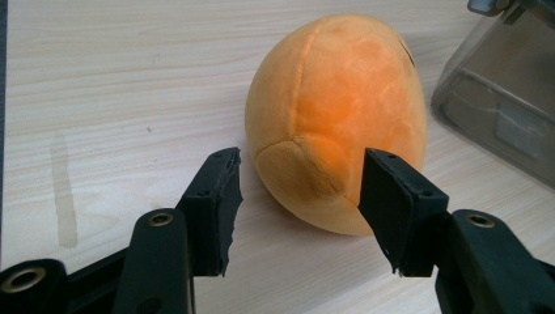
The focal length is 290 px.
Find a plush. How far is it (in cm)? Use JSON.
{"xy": [335, 101], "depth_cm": 13.0}
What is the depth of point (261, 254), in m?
0.190
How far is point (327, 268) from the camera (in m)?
0.194
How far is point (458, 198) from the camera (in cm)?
25.4
